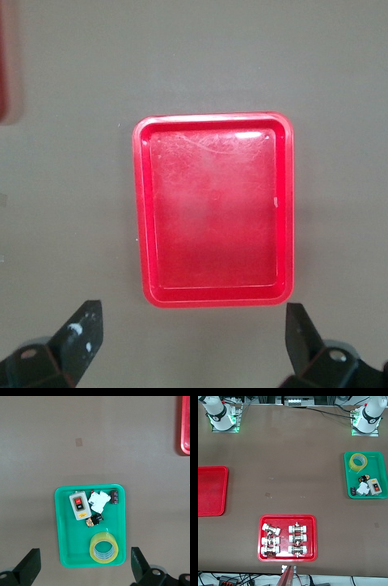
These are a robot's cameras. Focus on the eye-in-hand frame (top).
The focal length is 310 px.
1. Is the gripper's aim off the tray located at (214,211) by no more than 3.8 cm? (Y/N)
Y.
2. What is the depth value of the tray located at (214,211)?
Roughly 56.1 cm.
